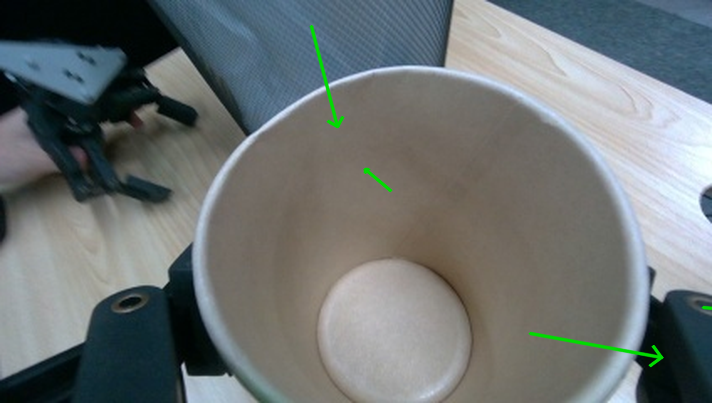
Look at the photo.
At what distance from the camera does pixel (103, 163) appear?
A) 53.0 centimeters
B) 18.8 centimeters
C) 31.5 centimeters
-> C)
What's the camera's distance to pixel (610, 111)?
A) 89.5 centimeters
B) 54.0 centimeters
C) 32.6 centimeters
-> C)
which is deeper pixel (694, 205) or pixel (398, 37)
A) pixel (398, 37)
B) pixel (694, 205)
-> B)
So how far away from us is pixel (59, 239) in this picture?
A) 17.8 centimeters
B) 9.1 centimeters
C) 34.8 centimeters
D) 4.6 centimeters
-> C)
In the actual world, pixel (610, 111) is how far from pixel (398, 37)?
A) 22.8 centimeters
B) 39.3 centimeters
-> A)
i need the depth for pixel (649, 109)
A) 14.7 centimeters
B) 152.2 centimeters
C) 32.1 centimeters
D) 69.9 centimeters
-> C)
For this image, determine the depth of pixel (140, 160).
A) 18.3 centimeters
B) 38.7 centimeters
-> B)
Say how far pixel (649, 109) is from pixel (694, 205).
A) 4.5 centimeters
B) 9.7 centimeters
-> B)
